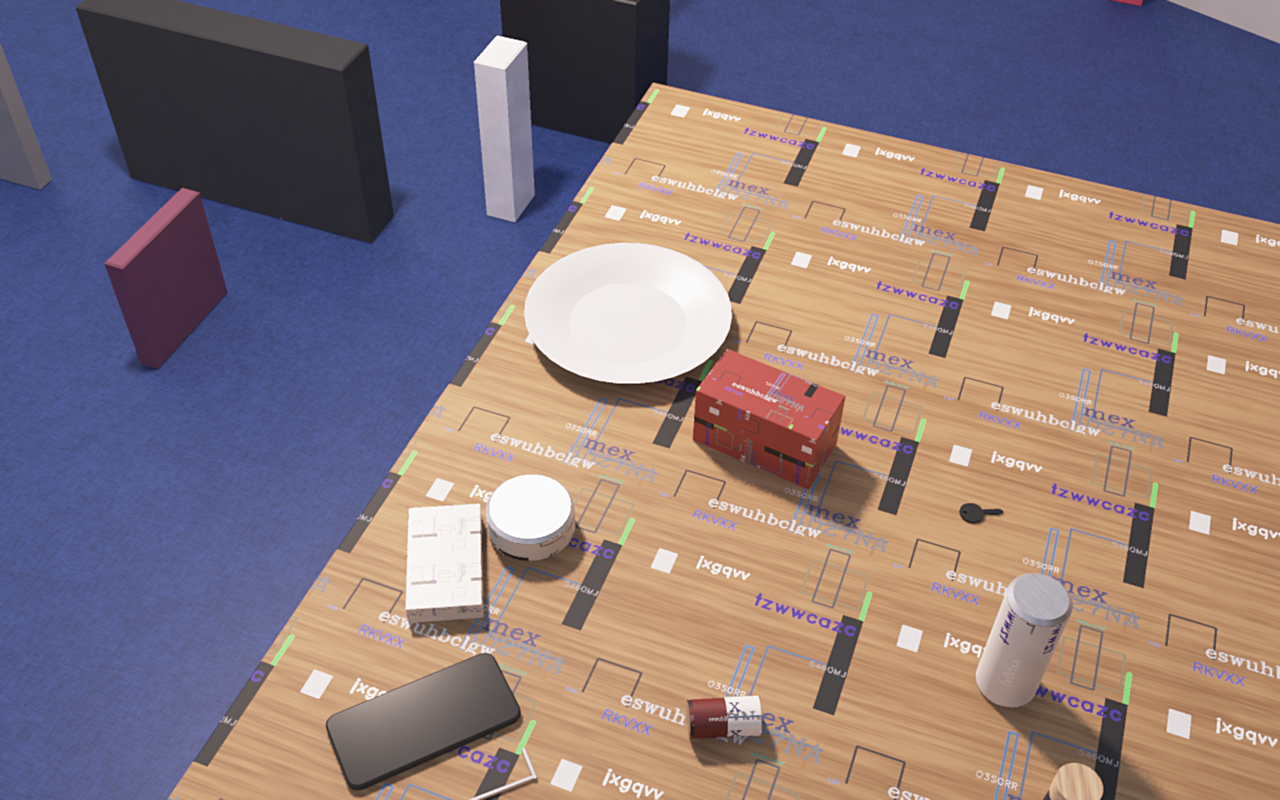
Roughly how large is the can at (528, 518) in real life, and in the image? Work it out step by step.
True span ≈ 8.3 cm
Edges: (486, 518), (574, 518)
Apparent span = 574 - 486 = 88 px
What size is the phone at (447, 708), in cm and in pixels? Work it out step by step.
True span ≈ 15.5 cm
Edges: (337, 756), (507, 683)
Apparent span = √((507 - 337)² + (756 - 683)²) = 185 px
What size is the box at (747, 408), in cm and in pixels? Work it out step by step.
True span ≈ 15.1 cm
Edges: (698, 388), (835, 446)
Apparent span = √((835 - 698)² + (446 - 388)²) = 149 px
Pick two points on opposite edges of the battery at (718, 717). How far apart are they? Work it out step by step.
True span ≈ 6.2 cm
Edges: (687, 719), (760, 715)
Apparent span = √((760 - 687)² + (719 - 715)²) = 73 px
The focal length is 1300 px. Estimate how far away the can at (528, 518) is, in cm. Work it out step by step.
Depth = focal length · true span / apparent span = 1300 · 8.3 / 88 = 122.6 cm
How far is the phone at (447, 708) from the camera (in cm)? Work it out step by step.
Depth = focal length · true span / apparent span = 1300 · 15.5 / 185 = 108.9 cm
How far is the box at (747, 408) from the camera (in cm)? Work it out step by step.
Depth = focal length · true span / apparent span = 1300 · 15.1 / 149 = 131.7 cm
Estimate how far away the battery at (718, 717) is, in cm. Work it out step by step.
Depth = focal length · true span / apparent span = 1300 · 6.2 / 73 = 110.4 cm
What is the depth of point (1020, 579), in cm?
107.7
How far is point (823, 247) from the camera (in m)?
1.577
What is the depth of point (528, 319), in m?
1.445
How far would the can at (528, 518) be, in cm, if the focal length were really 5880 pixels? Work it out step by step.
Depth = focal length · true span / apparent span = 5880 · 8.3 / 88 = 554.6 cm
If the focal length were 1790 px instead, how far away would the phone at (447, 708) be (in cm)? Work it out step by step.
Depth = focal length · true span / apparent span = 1790 · 15.5 / 185 = 150.0 cm
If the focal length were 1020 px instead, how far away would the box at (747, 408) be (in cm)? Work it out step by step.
Depth = focal length · true span / apparent span = 1020 · 15.1 / 149 = 103.4 cm
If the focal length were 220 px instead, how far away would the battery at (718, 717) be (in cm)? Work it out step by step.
Depth = focal length · true span / apparent span = 220 · 6.2 / 73 = 18.7 cm
